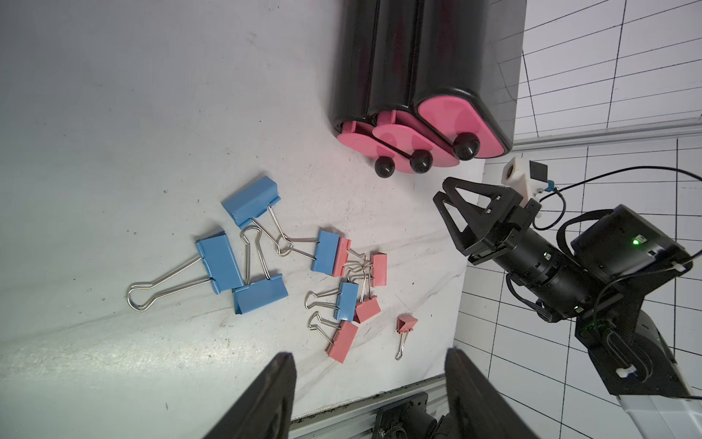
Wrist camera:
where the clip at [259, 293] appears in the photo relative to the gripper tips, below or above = above
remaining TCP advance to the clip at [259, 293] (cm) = 14
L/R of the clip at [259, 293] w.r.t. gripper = left
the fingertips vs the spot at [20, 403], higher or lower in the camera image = higher
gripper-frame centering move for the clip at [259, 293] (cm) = left 11, down 9
